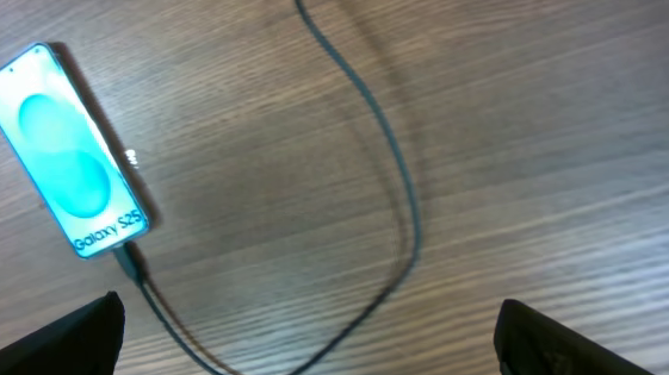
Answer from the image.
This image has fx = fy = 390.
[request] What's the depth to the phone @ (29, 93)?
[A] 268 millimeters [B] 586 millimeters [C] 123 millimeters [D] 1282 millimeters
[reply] A
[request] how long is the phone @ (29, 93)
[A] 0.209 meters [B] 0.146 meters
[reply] B
